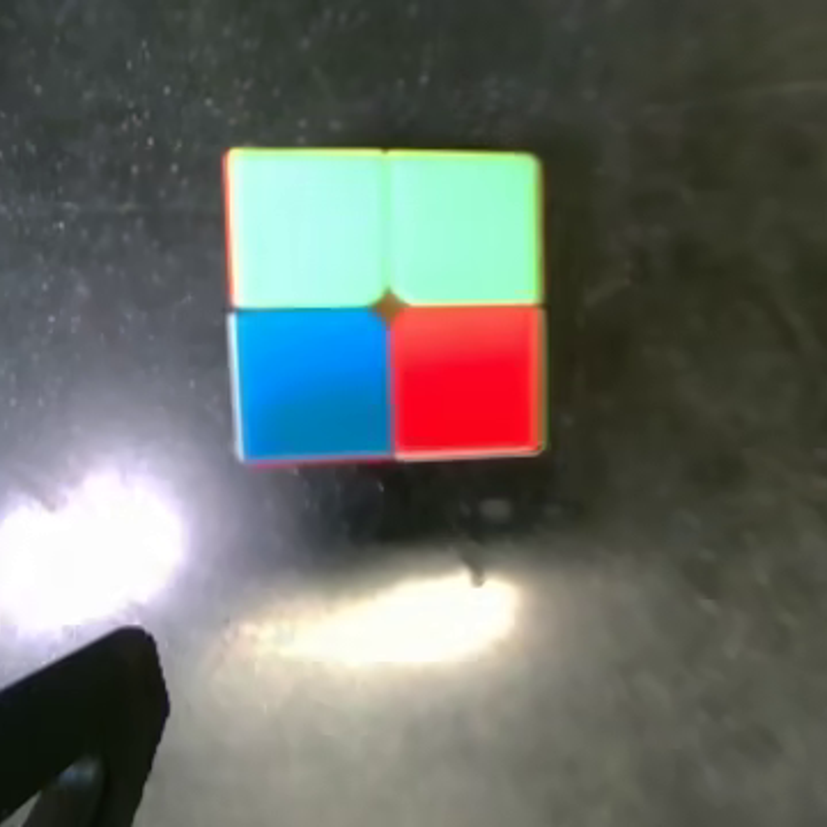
[request] from the fingertips, is the colour cube at column 384, row 240 under 1 inch away
(Y/N)
[reply] N
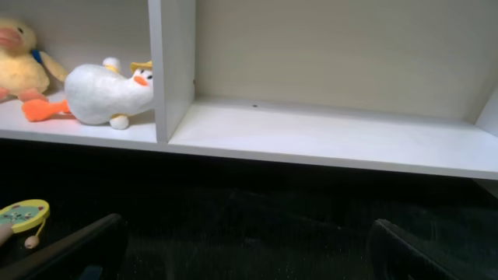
[request] from the fingertips, is the white duck at column 107, row 97 under 6.2 inches away
(Y/N)
[reply] N
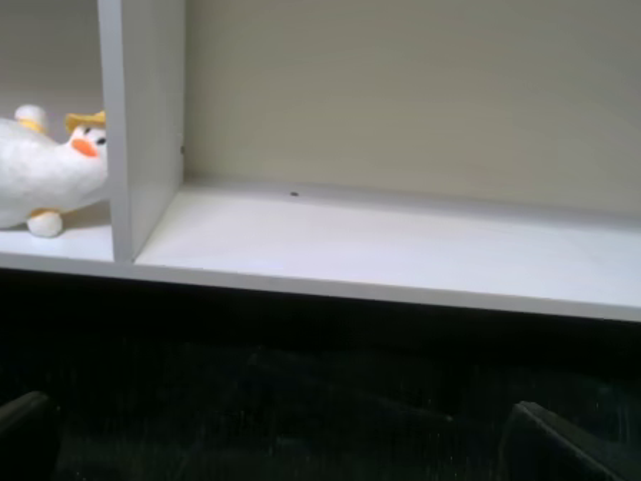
[request] from the fingertips, is the white duck at column 23, row 179 under 4.5 inches away
(Y/N)
[reply] N
